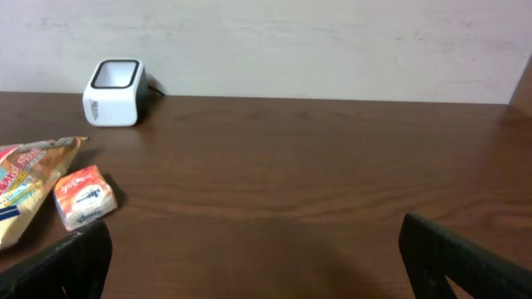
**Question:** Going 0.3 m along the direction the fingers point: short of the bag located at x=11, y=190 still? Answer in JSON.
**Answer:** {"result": false}

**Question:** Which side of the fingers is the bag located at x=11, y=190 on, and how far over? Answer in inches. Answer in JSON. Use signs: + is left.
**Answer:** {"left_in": 9.5}

